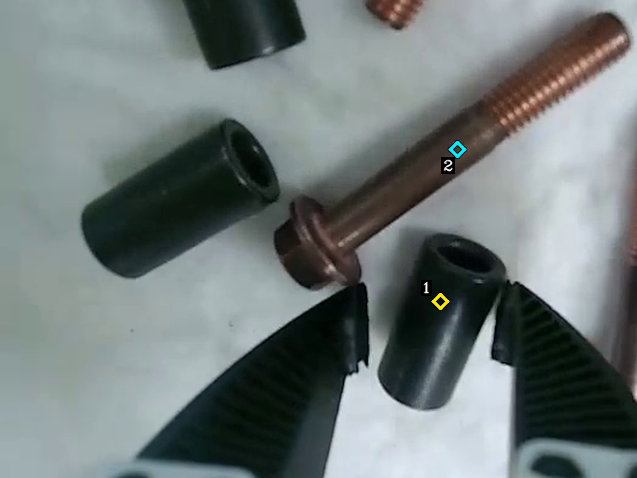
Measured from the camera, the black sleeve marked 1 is 108 mm away.
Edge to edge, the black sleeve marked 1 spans 17 mm.
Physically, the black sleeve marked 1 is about 38 mm in length.
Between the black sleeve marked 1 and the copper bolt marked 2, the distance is 30 mm.
